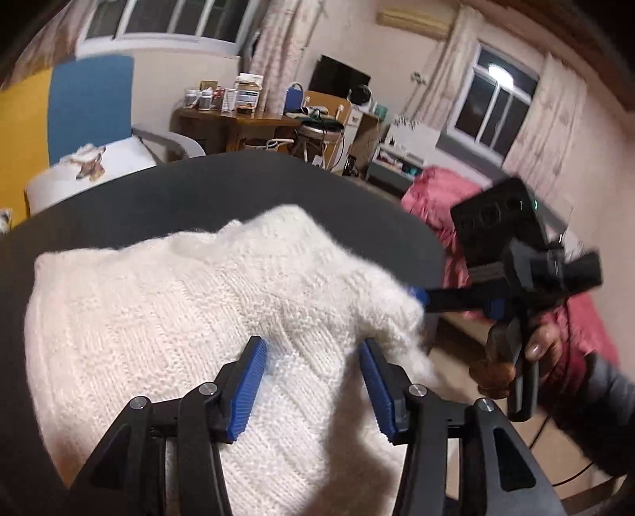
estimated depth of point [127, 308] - 106 mm.
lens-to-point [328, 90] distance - 1858 mm.
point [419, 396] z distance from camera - 71 mm.
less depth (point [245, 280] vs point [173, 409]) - Point [173, 409].
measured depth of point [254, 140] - 1135 mm.
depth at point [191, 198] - 334 mm.
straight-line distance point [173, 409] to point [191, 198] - 346 mm.
